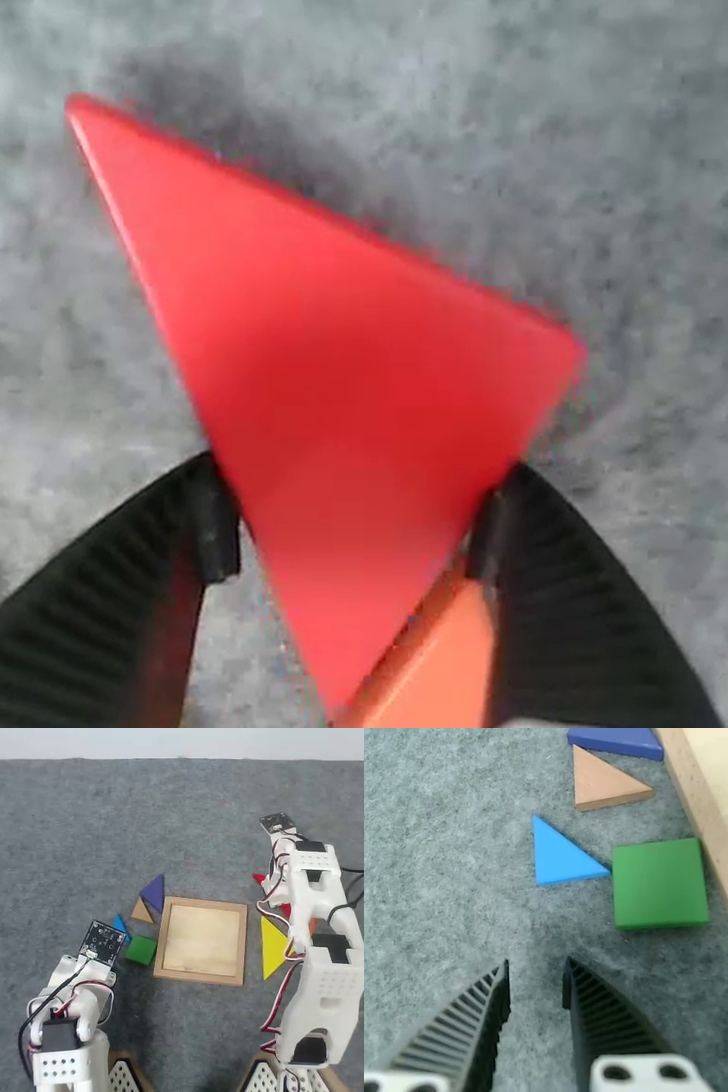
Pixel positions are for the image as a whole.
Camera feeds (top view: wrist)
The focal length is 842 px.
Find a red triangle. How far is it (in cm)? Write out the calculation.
Position in the image: (320, 365)
Endpoints: (195, 407), (478, 284)
Size in pixels = √((478 − 195)² + (407 − 284)²) = 309 px
Real size ≈ 3.9 cm
Depth = focal length × real size / size in pixels = 842 × 3.9 / 309 = 10.6 cm
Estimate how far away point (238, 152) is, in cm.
10.4
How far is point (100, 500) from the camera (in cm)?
12.1
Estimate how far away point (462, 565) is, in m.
0.120
